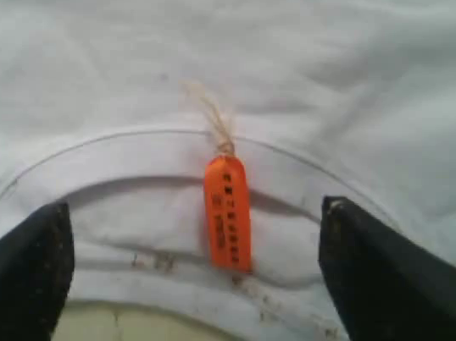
Query: Is the T-shirt @ (62, 42) neither left of the centre nor in the exact middle of the photo?
A) yes
B) no
Result: B
Query: To push the T-shirt @ (62, 42) off the farther of the photo's left and right edges, which side of it do I poke, right or left?
A) left
B) right
Result: A
